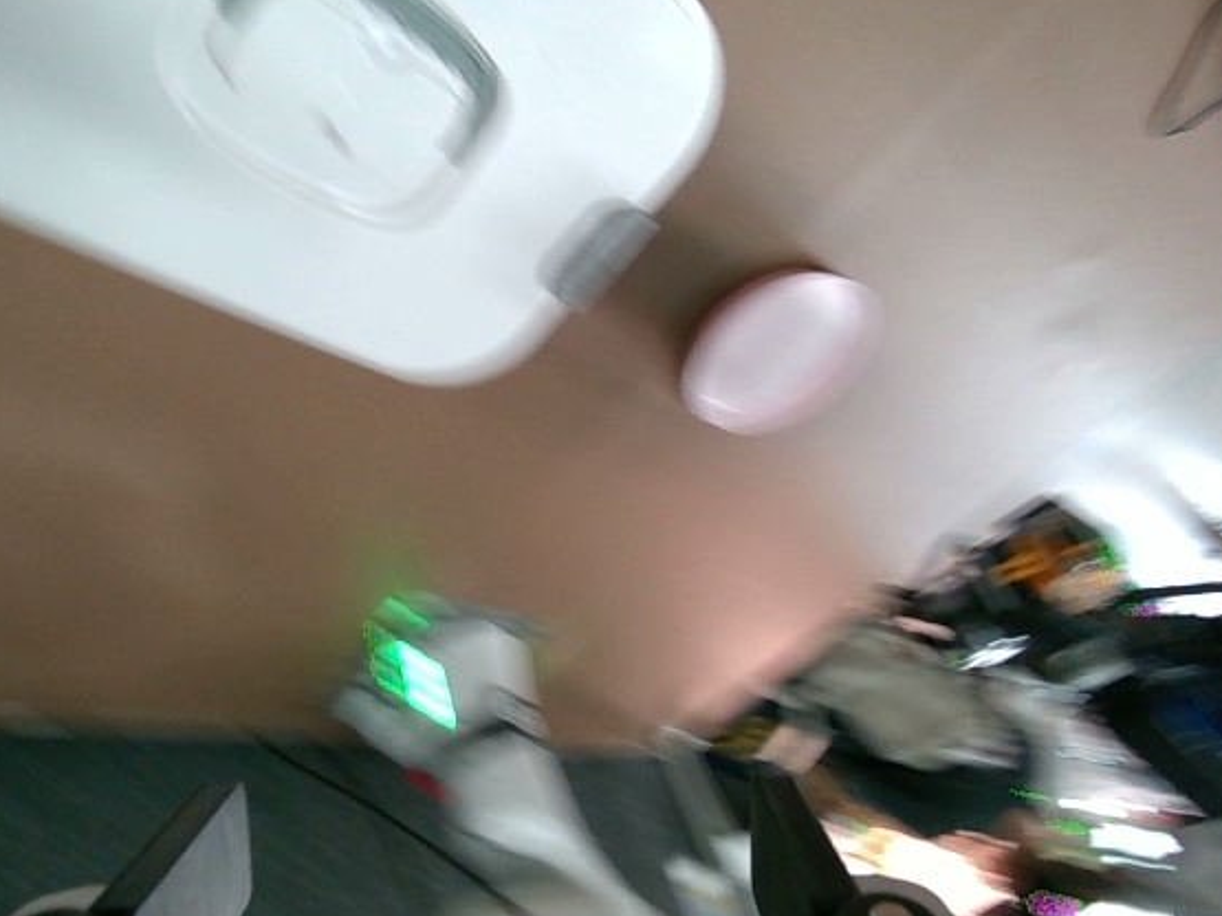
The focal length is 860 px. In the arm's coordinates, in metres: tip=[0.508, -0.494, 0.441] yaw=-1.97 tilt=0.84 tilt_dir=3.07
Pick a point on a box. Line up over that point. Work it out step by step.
Box: pixel (285, 135)
Where the gripper would land: (270, 104)
Offset right in the image: about 0.002 m
Offset up in the image: about -0.014 m
Image right, in the arm's axes = (cos(yaw), sin(yaw)) = (cos(-1.97), sin(-1.97)) = (-0.389, -0.921)
Image up, in the arm's axes = (-sin(yaw), cos(yaw)) = (0.921, -0.389)
Move = offset right * image right + offset up * image up = 0.002 * (-0.389, -0.921) + (-0.014) * (0.921, -0.389) = (-0.014, 0.004) m
New position = tip + move = (0.508, -0.494) + (-0.014, 0.004) = (0.494, -0.490) m
Length of the move = sqrt((-0.014)^2 + 0.004^2) = 0.015 m
Lined up before moving (within 0.02 m)? 0.015 < 0.02, so yes
